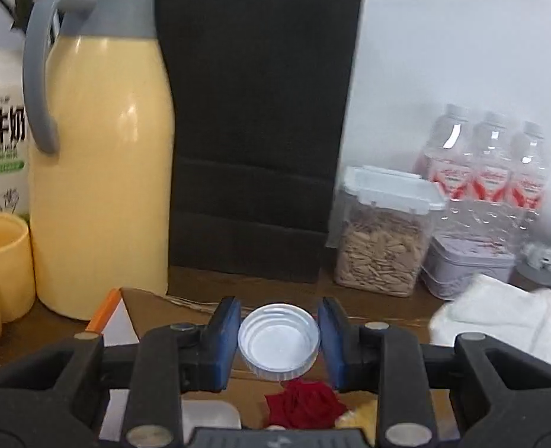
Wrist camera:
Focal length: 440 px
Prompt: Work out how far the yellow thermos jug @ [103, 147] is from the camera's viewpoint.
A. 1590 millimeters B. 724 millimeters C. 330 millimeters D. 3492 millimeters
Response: C. 330 millimeters

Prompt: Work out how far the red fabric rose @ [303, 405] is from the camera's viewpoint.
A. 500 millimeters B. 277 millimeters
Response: B. 277 millimeters

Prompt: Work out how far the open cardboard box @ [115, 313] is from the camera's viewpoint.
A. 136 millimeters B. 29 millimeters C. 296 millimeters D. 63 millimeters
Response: C. 296 millimeters

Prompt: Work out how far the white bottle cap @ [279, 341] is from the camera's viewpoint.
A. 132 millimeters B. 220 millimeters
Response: A. 132 millimeters

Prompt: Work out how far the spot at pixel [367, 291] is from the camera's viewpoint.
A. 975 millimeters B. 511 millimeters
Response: B. 511 millimeters

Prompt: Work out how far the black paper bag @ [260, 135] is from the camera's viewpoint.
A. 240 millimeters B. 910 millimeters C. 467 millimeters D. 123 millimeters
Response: C. 467 millimeters

